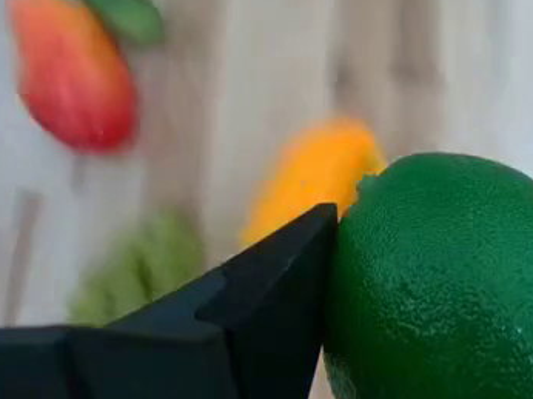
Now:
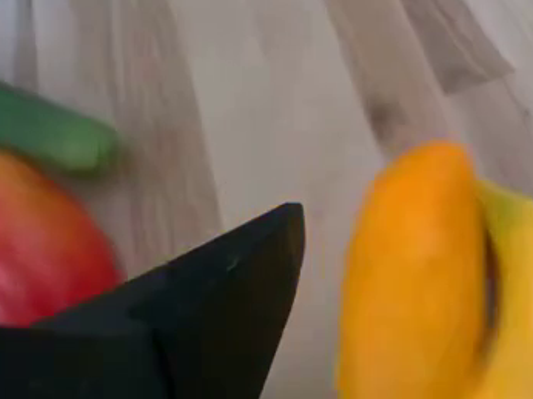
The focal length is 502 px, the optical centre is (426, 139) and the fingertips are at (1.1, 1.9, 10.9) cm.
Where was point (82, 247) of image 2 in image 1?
[119, 95]
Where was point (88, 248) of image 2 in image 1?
[123, 97]
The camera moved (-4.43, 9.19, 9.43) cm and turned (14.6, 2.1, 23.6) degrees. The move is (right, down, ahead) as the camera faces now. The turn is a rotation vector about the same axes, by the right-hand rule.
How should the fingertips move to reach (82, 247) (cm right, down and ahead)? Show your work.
Same point in image 1: (119, 95)
Lens distortion: small
Without the rotation = (119, 95) rotated by (-14.6, -2.1, -23.6) degrees = (115, 361)
Disparity in y = 361 - 247 = 114 px
Pixels from centre = 361 - 139 = 222 px
Depth = (focal length * move down - pixels from centre * move ahead) / disparity = (502 * 9.19 - 222 * 9.43) / 114 = (4613.38 - 2093.46) / 114 = 2519.92 / 114 = 22.1 cm
Right of the camera: about -15.4 cm
Down from the camera: about 4.8 cm
Offset = (right, down, depth) - fingertips = (-15.4, 4.8, 22.1) - (1.1, 1.9, 10.9) = (-16.5, 2.9, 11.2) cm
Would the fingertips close on that exact spot? no
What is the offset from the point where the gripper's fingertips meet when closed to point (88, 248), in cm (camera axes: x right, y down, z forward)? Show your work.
Same point in image 1: (123, 97)
Lens distortion: small
Without the rotation = (123, 97) rotated by (-14.6, -2.1, -23.6) degrees = (120, 362)
Disparity in y = 362 - 248 = 114 px
Pixels from centre = 362 - 139 = 223 px
Depth = (focal length * move down - pixels from centre * move ahead) / disparity = (502 * 9.19 - 223 * 9.43) / 114 = (4613.38 - 2102.89) / 114 = 2510.49 / 114 = 22.0 cm
Right of the camera: about -15.0 cm
Down from the camera: about 4.9 cm
Offset = (right, down, depth) - fingertips = (-15.0, 4.9, 22.0) - (1.1, 1.9, 10.9) = (-16.1, 3.0, 11.1) cm
Would the fingertips close on that exact spot? no
